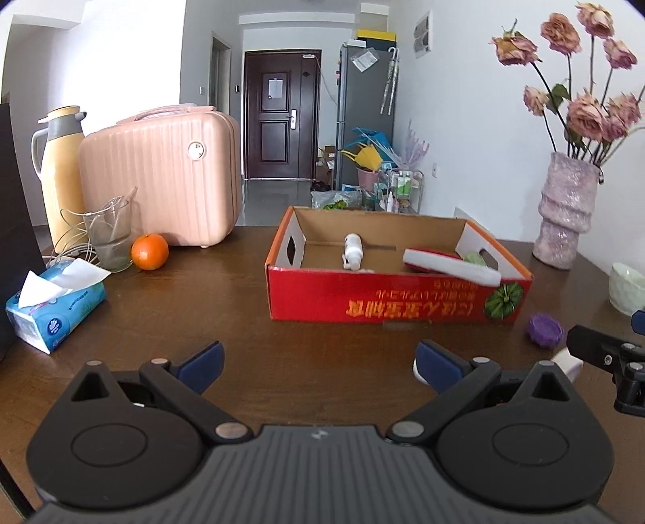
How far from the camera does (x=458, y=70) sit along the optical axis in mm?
1289

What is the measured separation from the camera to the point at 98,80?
1.891 meters

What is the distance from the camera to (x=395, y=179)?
6.277 ft

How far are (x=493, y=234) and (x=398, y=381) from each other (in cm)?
112.2

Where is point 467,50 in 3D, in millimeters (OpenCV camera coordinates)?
(769, -1143, 1134)

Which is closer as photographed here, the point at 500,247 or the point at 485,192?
the point at 500,247

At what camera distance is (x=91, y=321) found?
308mm

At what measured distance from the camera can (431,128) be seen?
1.794m

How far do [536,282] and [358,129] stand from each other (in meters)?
2.479

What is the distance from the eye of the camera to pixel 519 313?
1.106 ft

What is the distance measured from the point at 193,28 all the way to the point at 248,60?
6.410 ft

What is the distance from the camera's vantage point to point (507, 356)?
0.954 feet

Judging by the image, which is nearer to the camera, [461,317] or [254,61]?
[461,317]

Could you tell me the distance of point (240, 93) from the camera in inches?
153.42

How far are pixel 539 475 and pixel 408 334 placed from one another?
0.301 meters

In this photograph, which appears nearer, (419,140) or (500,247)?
(500,247)

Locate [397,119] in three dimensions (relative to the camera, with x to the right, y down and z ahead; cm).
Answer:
(73.2, -143.6, 259.0)
